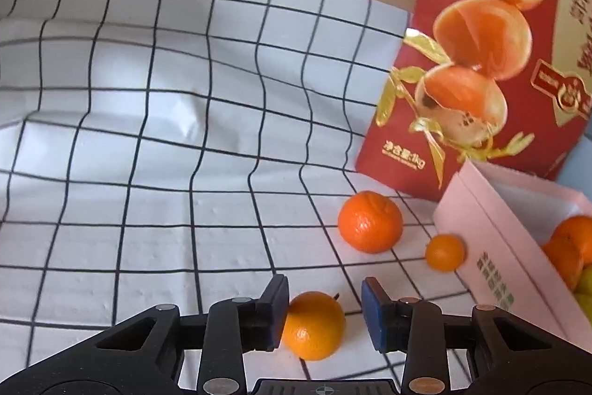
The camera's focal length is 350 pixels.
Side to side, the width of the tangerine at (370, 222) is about 4.6 centimeters.
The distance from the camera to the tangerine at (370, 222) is 23.2 centimeters.
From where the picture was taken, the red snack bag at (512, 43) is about 24.5 centimeters away.
